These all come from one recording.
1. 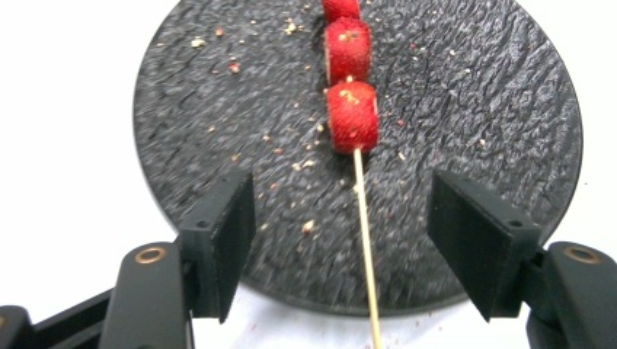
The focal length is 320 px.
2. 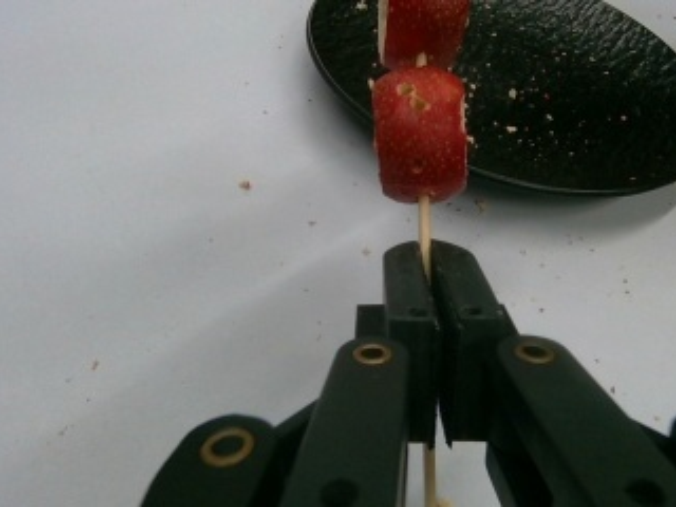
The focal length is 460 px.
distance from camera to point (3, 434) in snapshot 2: 12.6 centimetres
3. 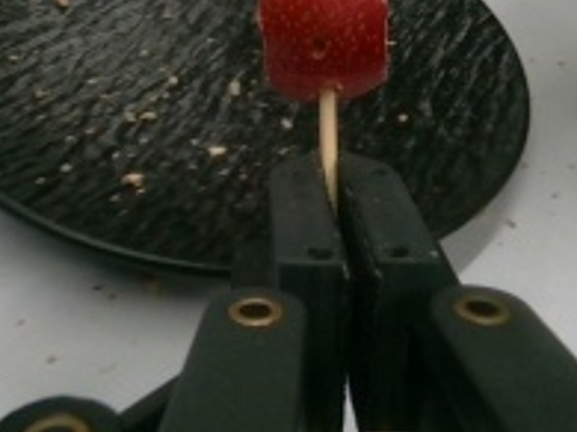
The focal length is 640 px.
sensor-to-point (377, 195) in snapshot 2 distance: 18.9 centimetres
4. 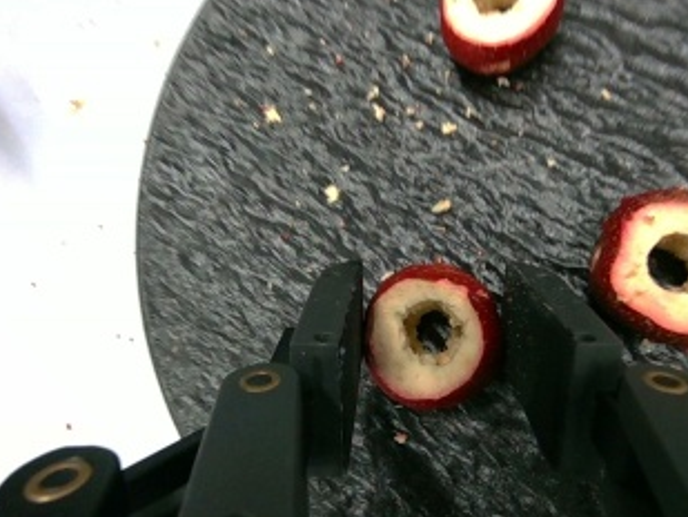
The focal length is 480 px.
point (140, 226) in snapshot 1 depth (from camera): 14.4 centimetres
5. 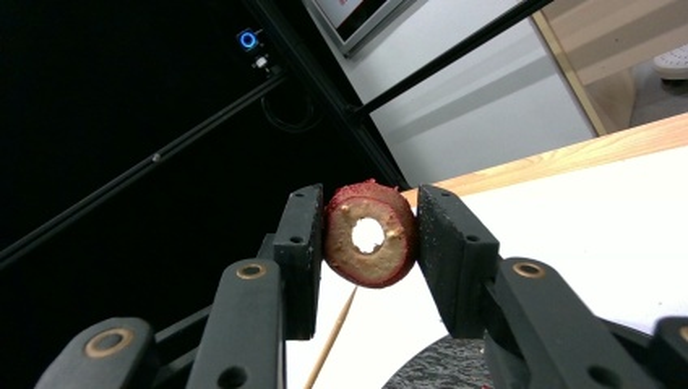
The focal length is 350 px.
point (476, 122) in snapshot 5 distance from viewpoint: 155.8 centimetres
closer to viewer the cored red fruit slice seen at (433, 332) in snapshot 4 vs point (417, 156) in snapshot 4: the cored red fruit slice seen at (433, 332) in snapshot 4
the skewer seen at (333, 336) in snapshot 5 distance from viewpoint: 38.8 centimetres
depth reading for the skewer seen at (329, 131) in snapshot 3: 9.9 centimetres
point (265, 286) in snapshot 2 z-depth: 15.9 centimetres
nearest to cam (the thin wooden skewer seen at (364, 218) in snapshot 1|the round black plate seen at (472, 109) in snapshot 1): the thin wooden skewer
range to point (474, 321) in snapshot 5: 7.7 centimetres
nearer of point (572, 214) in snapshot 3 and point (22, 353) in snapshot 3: point (22, 353) in snapshot 3
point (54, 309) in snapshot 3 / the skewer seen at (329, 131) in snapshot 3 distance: 9.9 centimetres
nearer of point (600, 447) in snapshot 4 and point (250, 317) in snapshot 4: point (600, 447) in snapshot 4
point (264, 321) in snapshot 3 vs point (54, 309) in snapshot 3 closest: point (264, 321) in snapshot 3
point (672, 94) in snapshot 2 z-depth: 22.6 centimetres
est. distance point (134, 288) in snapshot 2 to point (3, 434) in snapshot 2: 5.0 centimetres
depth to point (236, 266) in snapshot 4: 13.6 centimetres
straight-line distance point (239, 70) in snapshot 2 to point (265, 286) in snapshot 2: 12.9 centimetres
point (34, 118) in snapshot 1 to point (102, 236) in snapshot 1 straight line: 8.0 centimetres
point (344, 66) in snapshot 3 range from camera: 9.5 centimetres
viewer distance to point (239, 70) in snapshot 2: 23.3 centimetres
